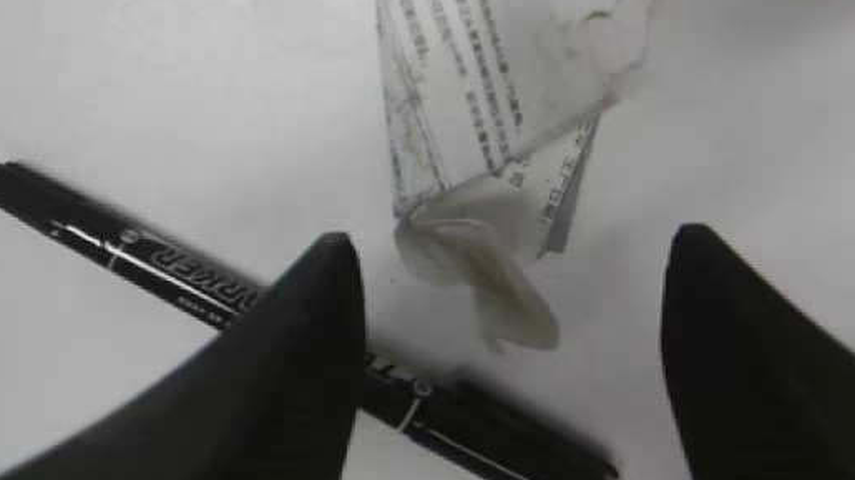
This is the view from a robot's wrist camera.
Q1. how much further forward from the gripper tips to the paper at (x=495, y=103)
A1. 2.8 cm

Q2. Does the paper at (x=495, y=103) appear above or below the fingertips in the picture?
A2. above

